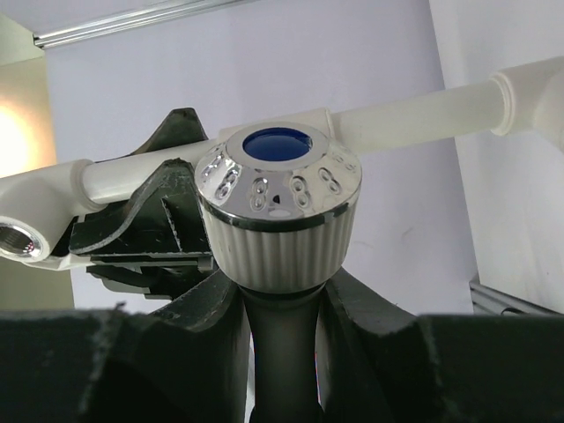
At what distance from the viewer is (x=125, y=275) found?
32.2cm

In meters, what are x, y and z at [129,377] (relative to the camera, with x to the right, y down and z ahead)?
(-0.015, 0.015, 0.032)

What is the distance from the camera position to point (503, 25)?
18.35 inches

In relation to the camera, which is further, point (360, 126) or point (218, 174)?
point (360, 126)

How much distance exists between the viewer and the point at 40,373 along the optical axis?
3.2cm

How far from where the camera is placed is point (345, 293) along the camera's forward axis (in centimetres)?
9.1

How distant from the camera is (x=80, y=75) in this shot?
2.832ft

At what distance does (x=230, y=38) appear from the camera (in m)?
0.81

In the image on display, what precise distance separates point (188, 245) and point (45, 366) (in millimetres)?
201

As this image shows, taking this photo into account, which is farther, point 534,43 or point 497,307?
point 497,307

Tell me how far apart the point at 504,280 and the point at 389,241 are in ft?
0.74

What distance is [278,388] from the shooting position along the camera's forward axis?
0.331ft

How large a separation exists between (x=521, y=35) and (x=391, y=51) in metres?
0.36

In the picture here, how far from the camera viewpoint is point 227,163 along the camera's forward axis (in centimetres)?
8.3

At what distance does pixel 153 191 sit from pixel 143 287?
0.17 metres

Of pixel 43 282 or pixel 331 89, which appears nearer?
pixel 331 89

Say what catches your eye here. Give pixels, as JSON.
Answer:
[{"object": "water faucet", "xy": [278, 204]}]

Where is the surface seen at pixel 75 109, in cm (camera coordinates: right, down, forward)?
(-53.3, -26.3, 86.2)
